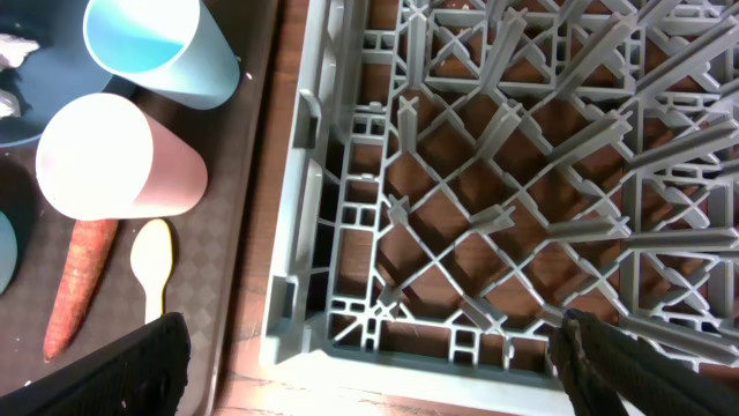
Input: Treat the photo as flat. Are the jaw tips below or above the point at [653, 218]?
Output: The jaw tips appear below the point at [653, 218] in the photo.
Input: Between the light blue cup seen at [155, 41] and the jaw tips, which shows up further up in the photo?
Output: The light blue cup seen at [155, 41] is further up in the photo.
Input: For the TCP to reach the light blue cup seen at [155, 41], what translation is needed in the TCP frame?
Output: Looks like 15.4 cm to the left, 6.8 cm up and 22.2 cm forward.
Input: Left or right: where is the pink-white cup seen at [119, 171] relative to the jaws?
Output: The pink-white cup seen at [119, 171]? left.
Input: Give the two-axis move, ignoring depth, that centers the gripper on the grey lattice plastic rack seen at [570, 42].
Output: Go 14.9 cm to the right and 6.7 cm up.
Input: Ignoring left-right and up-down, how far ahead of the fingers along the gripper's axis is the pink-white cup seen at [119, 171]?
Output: Around 13.6 cm to go.
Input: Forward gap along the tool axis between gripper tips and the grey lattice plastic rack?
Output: 22.7 cm from the fingertips.
